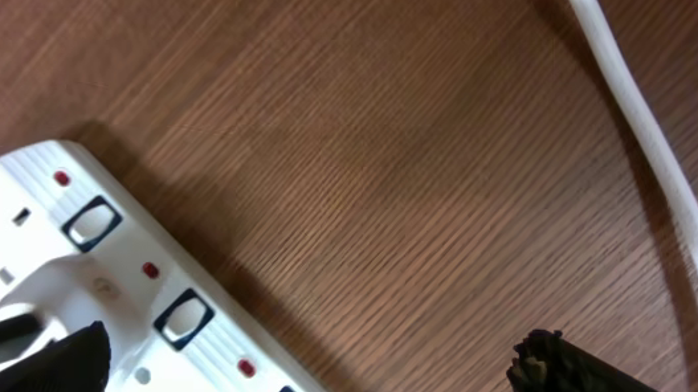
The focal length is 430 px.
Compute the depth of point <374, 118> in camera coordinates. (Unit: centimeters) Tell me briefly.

Around 18.4 cm.

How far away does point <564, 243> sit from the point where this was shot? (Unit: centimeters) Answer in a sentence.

It's 18.1 cm away.

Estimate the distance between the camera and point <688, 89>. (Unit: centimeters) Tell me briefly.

Close to 17.8 cm.

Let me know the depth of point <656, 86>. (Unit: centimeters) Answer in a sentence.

It's about 17.9 cm away.

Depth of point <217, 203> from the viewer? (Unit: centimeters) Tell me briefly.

Around 18.7 cm.

